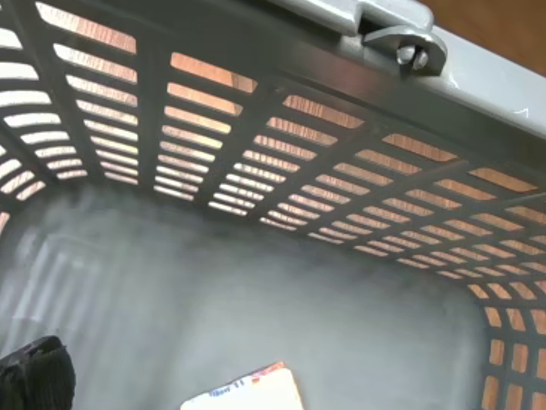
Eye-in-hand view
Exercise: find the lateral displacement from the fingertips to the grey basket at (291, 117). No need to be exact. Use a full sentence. Lining my fingers up with the grey basket at (291, 117) takes a sideways move of 1cm to the left.
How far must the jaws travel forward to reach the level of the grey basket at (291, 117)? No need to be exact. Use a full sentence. Only counting the approach direction, the grey basket at (291, 117) is forward of the fingertip plane by 9cm.
